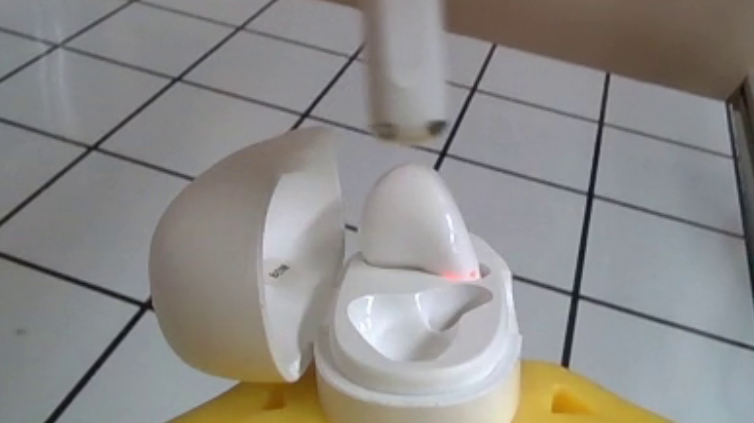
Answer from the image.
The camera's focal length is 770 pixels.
From the camera's view, would pushing the seated earbud @ (412, 221) on its right side make it slide toward the lid @ (244, 279)?
A) yes B) no
A
Which border of the frame, left or right, lies nearest the lid @ (244, 279)?
A) left B) right
A
